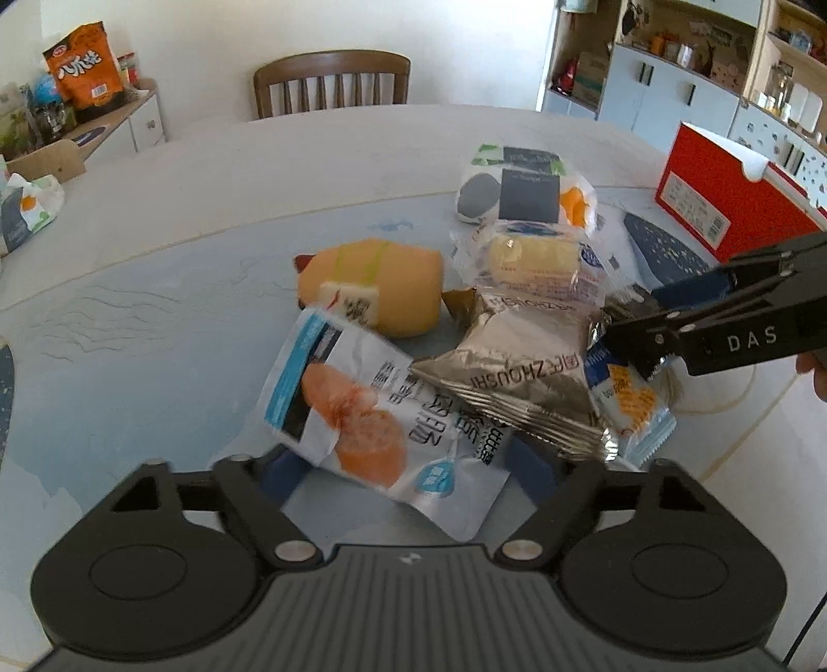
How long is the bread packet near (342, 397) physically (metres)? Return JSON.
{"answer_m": 0.105}

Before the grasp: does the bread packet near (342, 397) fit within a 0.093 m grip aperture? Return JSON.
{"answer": true}

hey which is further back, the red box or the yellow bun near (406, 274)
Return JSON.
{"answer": "red box"}

